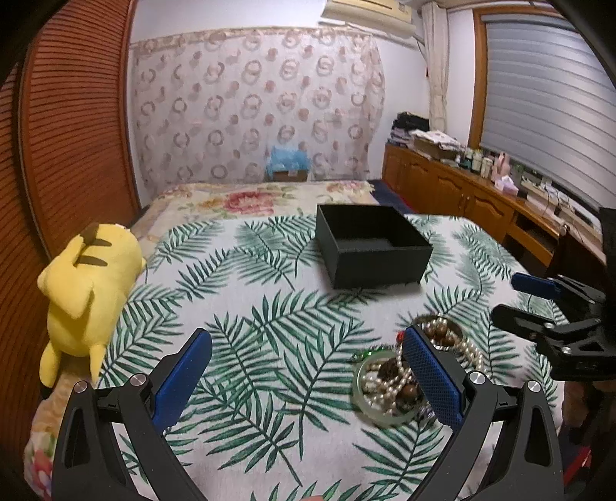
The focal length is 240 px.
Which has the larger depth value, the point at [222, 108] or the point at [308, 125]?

point at [308, 125]

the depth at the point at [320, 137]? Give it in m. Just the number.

1.95

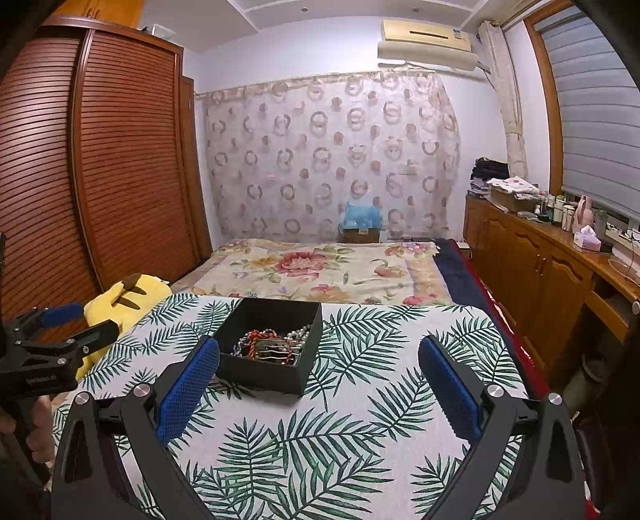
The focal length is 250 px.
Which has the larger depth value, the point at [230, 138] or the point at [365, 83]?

point at [230, 138]

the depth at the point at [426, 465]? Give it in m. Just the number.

0.17

